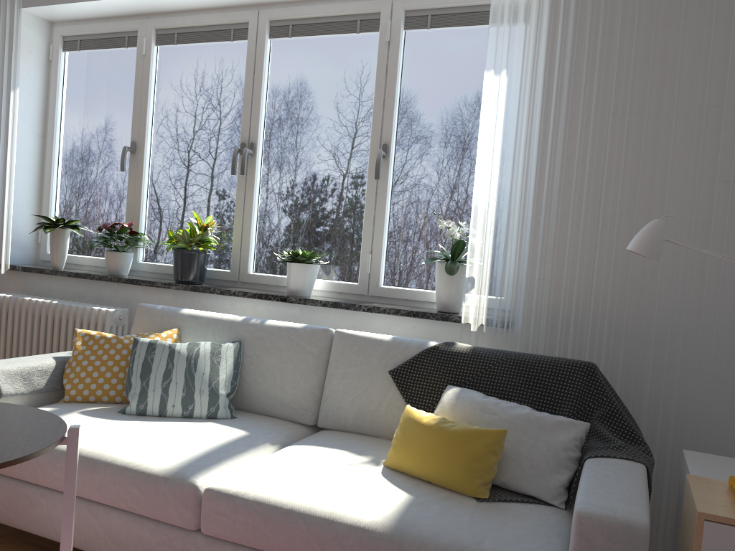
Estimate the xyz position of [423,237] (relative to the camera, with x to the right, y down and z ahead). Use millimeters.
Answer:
(273, -240, 3083)

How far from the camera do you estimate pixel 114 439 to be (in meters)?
2.19

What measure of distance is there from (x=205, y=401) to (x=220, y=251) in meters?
1.23

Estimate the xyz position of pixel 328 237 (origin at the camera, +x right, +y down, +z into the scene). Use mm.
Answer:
(-201, -255, 3277)

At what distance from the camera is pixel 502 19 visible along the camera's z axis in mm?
2587

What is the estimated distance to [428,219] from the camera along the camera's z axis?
3073 millimetres

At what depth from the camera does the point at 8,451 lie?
4.42 feet

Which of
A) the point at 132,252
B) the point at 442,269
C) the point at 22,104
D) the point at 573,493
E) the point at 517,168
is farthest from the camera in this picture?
the point at 22,104

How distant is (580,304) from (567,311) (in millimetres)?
59

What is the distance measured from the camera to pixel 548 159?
2540mm

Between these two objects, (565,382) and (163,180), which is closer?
(565,382)

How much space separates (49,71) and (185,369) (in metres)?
2.54

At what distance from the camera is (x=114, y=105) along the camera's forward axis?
3.81 meters

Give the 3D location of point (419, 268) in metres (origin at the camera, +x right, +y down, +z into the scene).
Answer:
(0.25, -0.09, 3.09)

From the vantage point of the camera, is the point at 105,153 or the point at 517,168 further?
the point at 105,153

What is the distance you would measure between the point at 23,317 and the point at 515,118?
275cm

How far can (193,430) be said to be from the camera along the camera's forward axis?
7.63 ft

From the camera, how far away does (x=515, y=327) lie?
102 inches

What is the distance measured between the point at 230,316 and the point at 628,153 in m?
1.79

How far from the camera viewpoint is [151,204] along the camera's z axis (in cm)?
371

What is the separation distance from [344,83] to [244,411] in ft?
5.58

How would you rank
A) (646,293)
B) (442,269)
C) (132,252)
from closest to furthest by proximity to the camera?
1. (646,293)
2. (442,269)
3. (132,252)

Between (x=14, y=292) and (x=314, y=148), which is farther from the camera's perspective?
(x=14, y=292)
